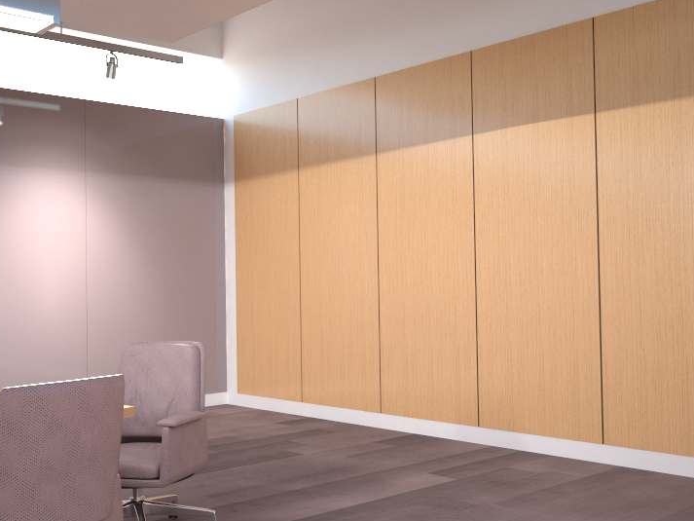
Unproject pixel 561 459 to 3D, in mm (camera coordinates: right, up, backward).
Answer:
(1491, -1382, -5973)

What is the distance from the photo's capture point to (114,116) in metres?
8.44

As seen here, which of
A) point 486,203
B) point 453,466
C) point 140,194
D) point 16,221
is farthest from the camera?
point 140,194

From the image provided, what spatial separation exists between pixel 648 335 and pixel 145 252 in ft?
16.5

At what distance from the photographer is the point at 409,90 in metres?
7.19

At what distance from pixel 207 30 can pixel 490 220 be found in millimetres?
4255

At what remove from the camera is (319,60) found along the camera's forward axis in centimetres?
808

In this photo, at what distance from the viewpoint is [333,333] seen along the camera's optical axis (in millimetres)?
7893

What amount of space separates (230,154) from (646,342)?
16.7 ft

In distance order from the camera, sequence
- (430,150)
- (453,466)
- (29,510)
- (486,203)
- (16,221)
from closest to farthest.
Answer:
(29,510)
(453,466)
(486,203)
(430,150)
(16,221)

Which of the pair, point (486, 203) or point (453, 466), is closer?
point (453, 466)

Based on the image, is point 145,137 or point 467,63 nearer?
point 467,63

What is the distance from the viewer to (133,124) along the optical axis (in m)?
8.57

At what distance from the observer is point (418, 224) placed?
7.11 metres

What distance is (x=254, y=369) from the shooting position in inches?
347

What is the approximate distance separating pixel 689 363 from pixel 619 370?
496 millimetres

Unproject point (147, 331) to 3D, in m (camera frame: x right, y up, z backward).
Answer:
(-1.98, -0.70, -8.60)

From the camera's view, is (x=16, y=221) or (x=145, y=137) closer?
(x=16, y=221)

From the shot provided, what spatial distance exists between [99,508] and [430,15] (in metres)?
5.26

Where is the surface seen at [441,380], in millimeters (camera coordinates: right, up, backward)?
(758, -959, -6901)

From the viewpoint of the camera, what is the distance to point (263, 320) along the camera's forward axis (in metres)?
8.70

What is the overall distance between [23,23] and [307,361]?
491 cm

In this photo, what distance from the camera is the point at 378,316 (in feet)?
24.5
